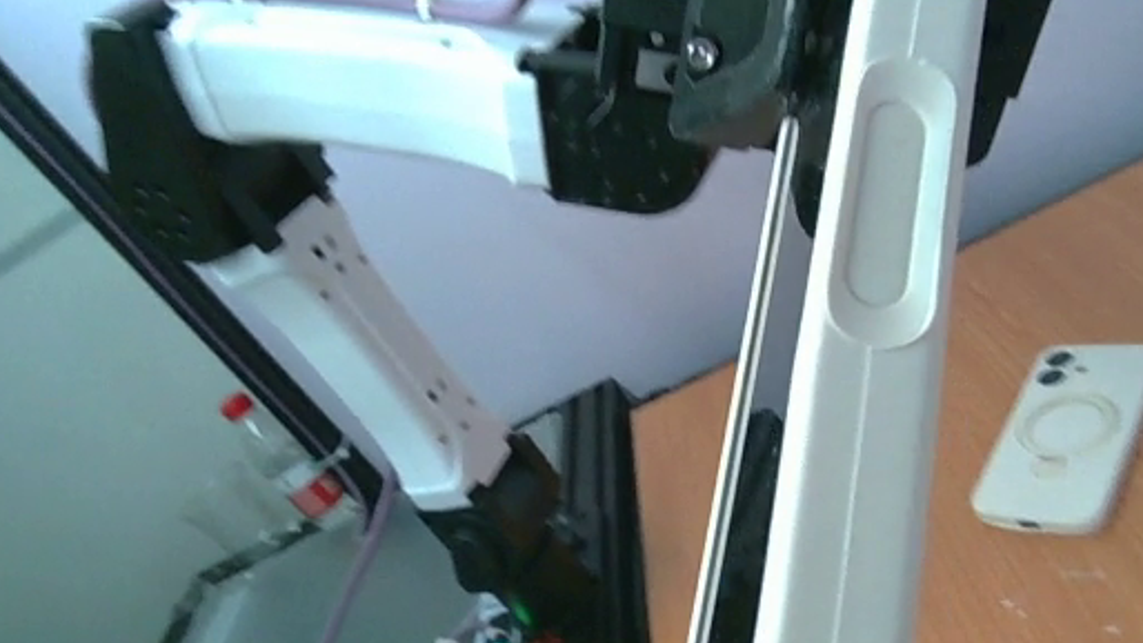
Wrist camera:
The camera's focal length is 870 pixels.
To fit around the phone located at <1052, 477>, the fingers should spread 79 millimetres.
